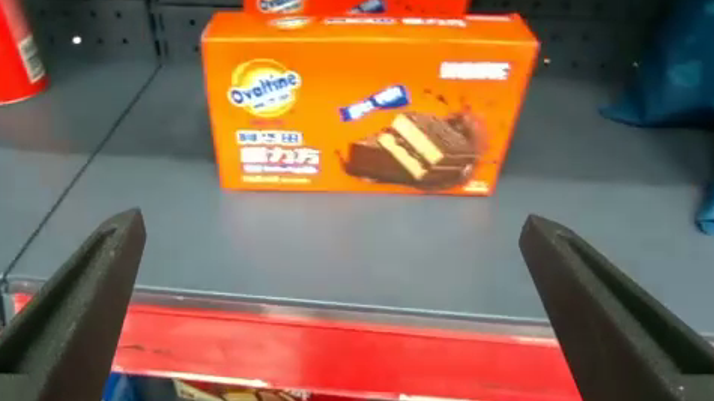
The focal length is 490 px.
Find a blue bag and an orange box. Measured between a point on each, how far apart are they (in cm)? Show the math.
Blue bag: at (689, 89), depth ~ 36.6 cm
Orange box: at (366, 104), depth ~ 29.7 cm
Difference in the image plane ~ 25.8 cm
Depth difference = 36.6 - 29.7 = 6.9 cm
Straight-line distance = sqrt(difference in the image plane**2 + depth difference**2) = sqrt(25.8**2 + 6.9**2) = 26.7 cm
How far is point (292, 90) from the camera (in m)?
0.290
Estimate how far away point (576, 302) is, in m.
0.097
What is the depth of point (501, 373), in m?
0.252
